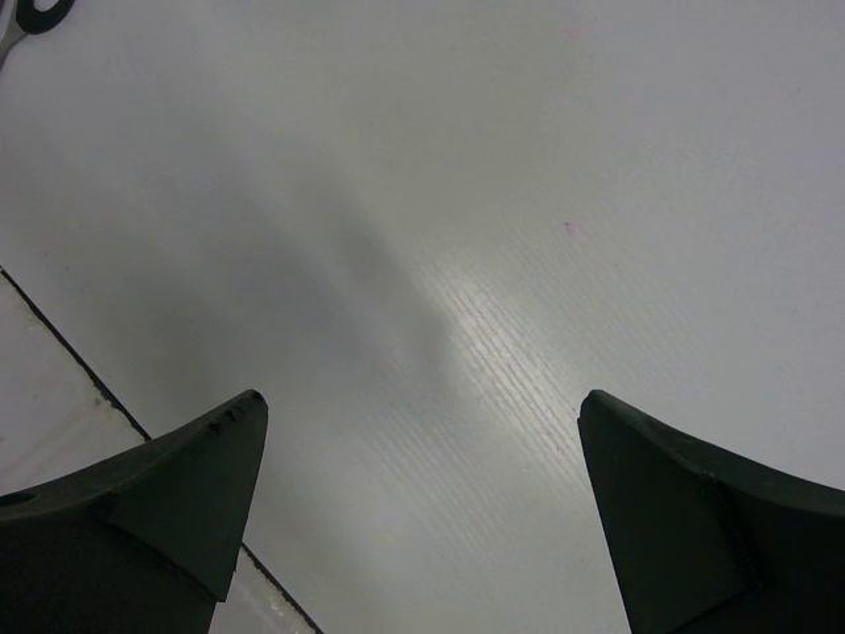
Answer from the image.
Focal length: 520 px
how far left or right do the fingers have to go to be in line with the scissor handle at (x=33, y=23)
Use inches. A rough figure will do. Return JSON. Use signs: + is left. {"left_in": 8}
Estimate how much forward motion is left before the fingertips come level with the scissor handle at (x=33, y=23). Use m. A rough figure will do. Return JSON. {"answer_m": 0.22}
